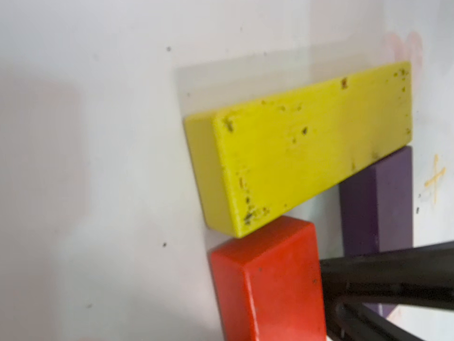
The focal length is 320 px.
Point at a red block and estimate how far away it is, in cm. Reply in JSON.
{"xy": [266, 273], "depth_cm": 8.3}
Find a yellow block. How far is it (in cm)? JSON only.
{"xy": [279, 146], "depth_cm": 8.0}
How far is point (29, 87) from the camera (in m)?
0.060
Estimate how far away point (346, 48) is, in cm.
11.5
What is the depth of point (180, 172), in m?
0.082
